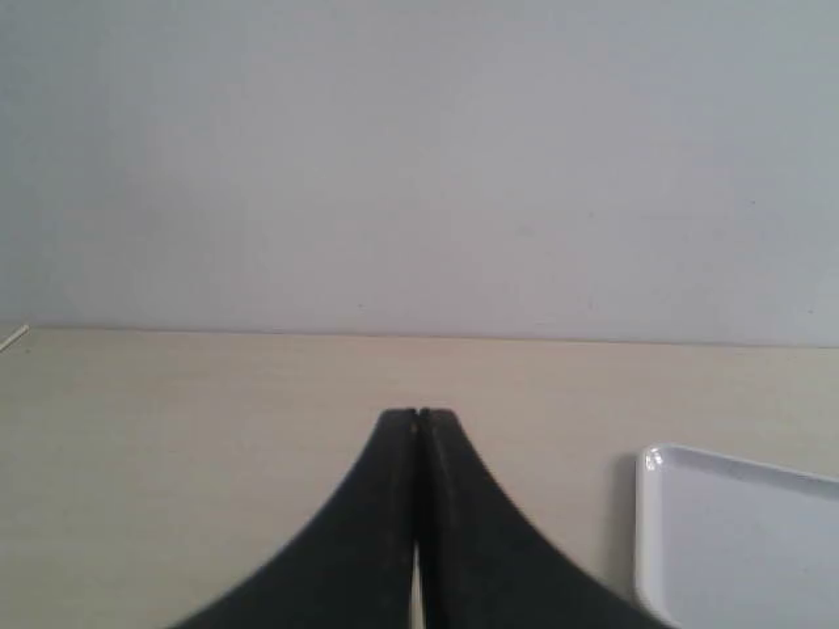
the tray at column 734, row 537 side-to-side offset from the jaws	20.0 centimetres to the right
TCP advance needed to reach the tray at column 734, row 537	23.1 centimetres
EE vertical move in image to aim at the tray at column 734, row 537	down
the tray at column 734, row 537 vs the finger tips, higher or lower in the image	lower
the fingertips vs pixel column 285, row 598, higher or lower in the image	higher
